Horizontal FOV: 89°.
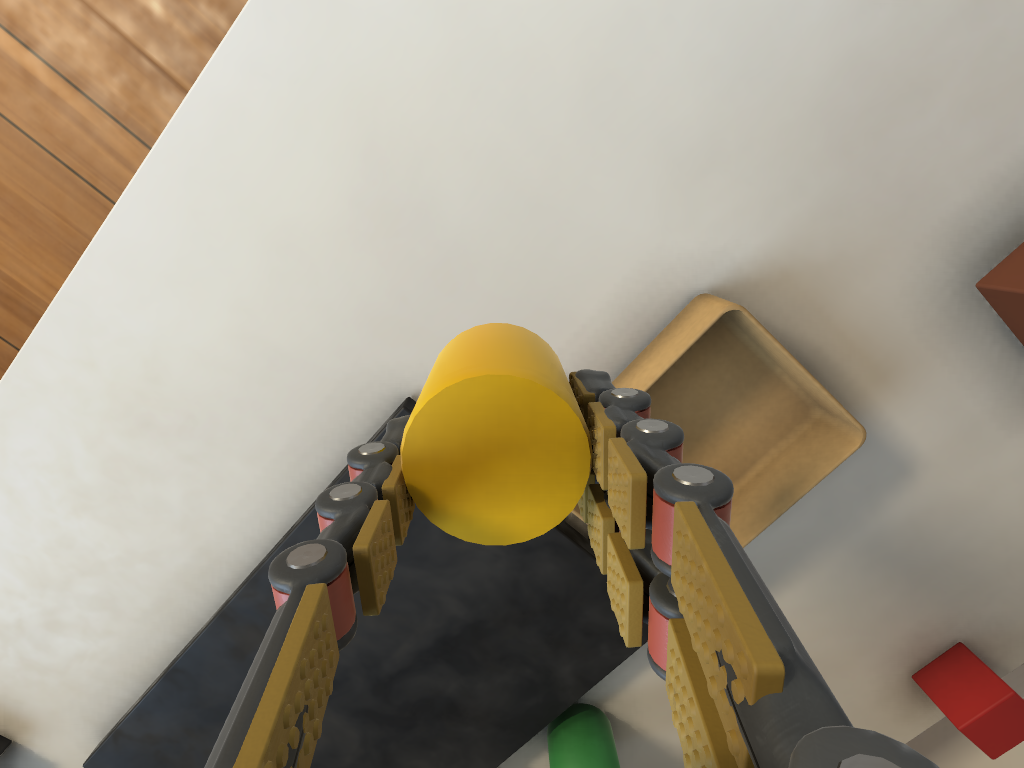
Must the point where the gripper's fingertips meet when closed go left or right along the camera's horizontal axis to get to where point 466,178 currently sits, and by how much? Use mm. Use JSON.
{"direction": "left", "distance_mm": 24}

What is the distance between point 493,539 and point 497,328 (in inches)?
2.84

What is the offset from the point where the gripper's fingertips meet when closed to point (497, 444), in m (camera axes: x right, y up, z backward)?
(0.000, 0.008, 0.030)

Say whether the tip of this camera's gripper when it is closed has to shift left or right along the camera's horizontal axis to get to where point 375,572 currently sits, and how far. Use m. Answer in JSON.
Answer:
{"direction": "left", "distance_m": 0.026}

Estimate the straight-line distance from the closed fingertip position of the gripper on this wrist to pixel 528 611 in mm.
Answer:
266

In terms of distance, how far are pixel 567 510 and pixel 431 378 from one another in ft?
0.178

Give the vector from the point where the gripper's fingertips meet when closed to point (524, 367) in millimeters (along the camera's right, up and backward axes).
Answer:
(7, 28, 29)

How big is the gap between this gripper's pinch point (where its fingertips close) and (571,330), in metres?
0.196

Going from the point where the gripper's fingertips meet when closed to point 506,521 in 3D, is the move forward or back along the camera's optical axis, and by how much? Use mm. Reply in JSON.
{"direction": "back", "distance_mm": 23}

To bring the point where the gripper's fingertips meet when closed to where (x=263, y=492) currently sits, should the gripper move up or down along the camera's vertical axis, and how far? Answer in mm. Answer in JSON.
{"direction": "down", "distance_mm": 55}

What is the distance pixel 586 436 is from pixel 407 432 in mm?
47

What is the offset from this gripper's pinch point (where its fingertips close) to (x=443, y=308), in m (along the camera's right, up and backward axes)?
(-0.041, 0.073, -0.175)

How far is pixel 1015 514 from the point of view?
399mm

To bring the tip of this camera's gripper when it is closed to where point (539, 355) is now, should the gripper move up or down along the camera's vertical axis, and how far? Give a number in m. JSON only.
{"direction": "up", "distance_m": 0.033}

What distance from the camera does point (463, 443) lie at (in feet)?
0.449

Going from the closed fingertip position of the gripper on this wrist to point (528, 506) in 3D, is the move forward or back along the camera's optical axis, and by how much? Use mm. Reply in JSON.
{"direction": "back", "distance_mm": 24}

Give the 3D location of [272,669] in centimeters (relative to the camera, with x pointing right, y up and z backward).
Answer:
(-3.6, -4.3, -8.0)

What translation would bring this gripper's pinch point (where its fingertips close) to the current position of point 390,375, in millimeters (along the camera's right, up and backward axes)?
(-79, 30, -188)

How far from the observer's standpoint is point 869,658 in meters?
0.439

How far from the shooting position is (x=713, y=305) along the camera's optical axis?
30.8 centimetres
